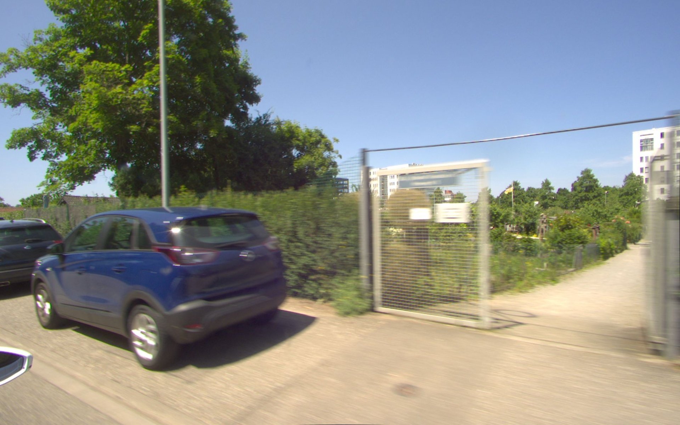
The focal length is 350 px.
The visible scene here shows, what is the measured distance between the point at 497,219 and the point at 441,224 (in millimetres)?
7639

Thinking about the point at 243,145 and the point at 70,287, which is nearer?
the point at 70,287

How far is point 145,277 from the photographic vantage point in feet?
11.2

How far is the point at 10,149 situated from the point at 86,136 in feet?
11.9

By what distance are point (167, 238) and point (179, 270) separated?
399 mm

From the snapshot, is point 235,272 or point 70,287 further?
point 70,287

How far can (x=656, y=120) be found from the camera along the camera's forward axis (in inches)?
134

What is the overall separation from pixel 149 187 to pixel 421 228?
12077 millimetres

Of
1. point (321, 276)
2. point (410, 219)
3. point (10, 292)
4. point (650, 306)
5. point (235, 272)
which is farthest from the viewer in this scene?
point (650, 306)

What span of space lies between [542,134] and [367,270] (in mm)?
2749

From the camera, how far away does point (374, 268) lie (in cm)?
528

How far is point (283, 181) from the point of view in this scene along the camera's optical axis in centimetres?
1926

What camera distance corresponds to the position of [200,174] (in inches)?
768

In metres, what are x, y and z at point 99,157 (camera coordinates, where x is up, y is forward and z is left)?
(2.52, 14.92, 10.34)

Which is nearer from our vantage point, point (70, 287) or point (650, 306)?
point (70, 287)

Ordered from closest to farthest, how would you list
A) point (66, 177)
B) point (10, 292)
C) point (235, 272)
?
point (235, 272)
point (10, 292)
point (66, 177)

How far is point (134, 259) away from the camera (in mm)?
3597

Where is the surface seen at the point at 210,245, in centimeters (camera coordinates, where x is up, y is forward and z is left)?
(-26, 350, 131)

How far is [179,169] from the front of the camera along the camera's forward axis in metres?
17.3

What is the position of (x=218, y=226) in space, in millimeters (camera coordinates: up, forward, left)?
(-83, 3737, 1311)

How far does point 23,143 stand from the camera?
640 inches

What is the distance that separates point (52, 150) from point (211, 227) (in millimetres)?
18637

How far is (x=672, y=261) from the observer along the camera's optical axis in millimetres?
3373
